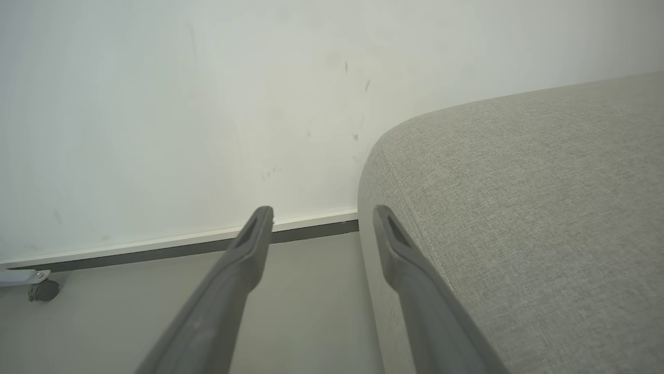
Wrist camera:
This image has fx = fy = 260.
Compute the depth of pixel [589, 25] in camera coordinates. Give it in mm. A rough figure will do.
379 mm

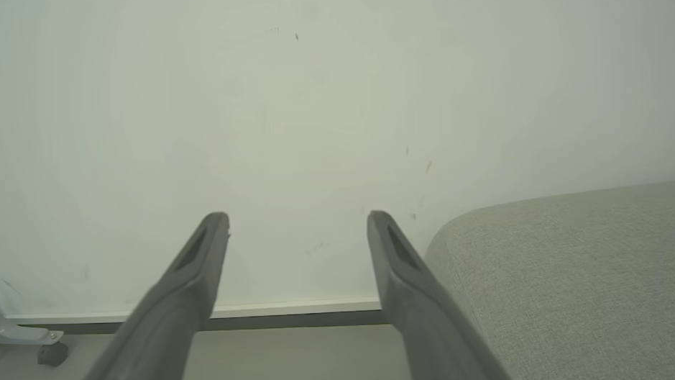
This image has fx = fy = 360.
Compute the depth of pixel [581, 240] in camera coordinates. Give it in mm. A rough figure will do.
366 mm

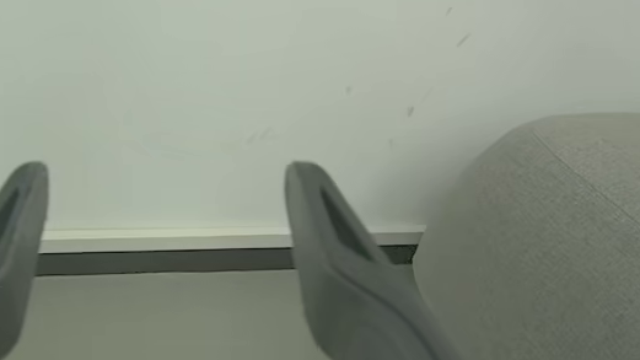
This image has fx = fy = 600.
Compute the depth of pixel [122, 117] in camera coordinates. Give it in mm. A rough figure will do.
608 mm

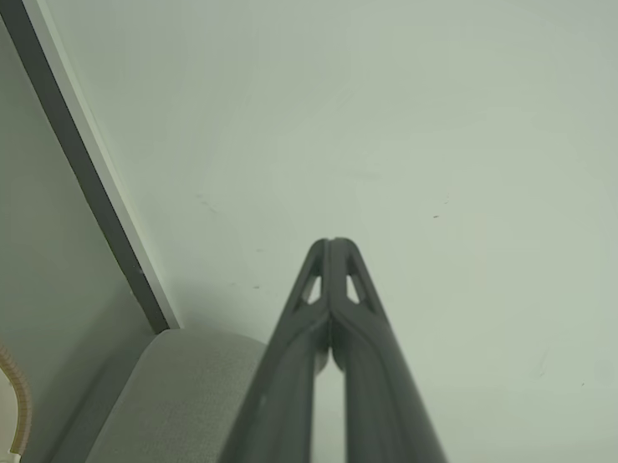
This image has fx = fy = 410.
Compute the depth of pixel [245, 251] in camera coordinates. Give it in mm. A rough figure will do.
749 mm

